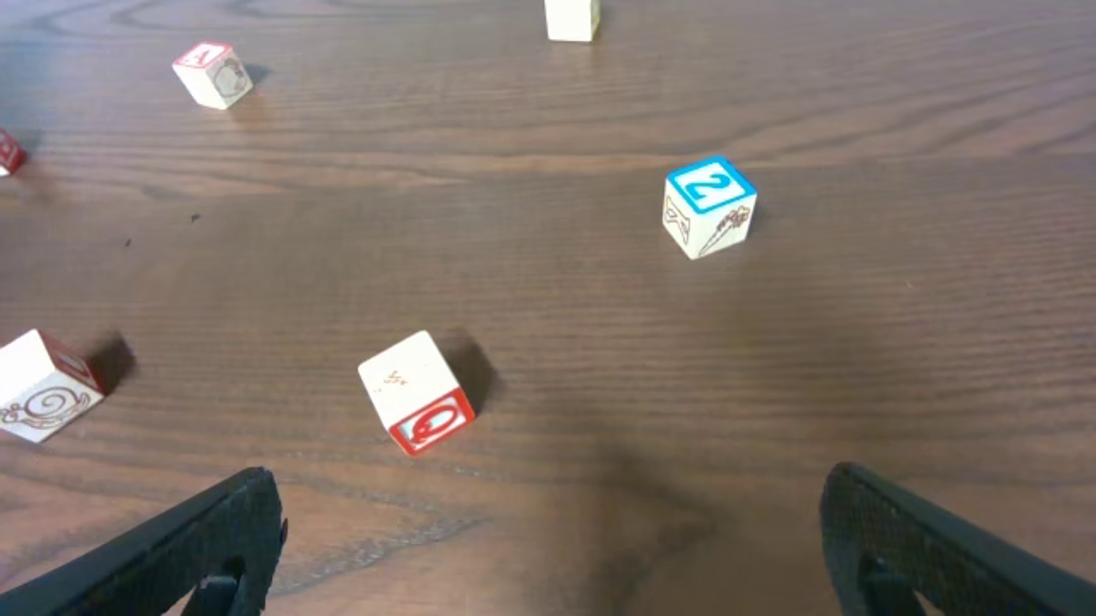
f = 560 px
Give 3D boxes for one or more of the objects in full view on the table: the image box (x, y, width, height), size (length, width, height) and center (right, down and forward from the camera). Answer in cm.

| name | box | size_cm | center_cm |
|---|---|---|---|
| white cube block | [358, 330, 116, 125] | [3.3, 3.0, 2.7] | [-5.0, 3.5, 21.7] |
| white cube block | [663, 156, 94, 104] | [3.3, 3.0, 3.2] | [7.1, -4.2, 25.4] |

